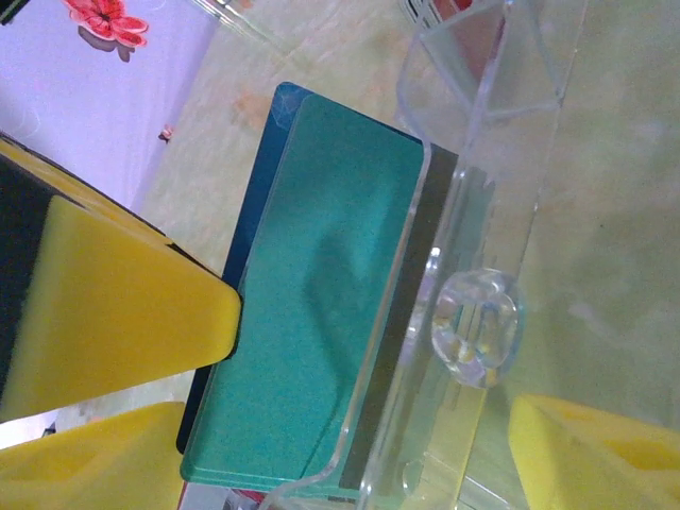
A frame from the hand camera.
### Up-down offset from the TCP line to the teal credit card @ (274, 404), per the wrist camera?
up: 0.1in

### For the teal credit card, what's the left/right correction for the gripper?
left: 0.7in

